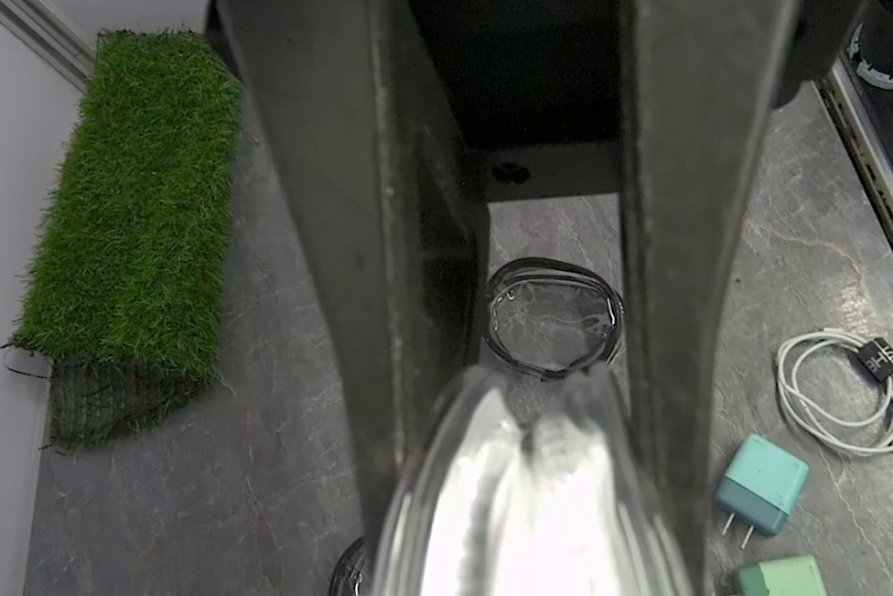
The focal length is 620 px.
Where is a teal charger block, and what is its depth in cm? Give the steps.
Pixel: (767, 476)
Edges: (743, 520), (782, 450)
Apparent size = sqrt((782 - 743)^2 + (520 - 450)^2) = 80 px
Real size ≈ 4.7 cm
Distance = focal length * real size / apparent size = 620 * 4.7 / 80 = 36.4 cm
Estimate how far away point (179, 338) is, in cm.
49.6
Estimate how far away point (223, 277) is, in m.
0.556
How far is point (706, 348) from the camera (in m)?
0.068
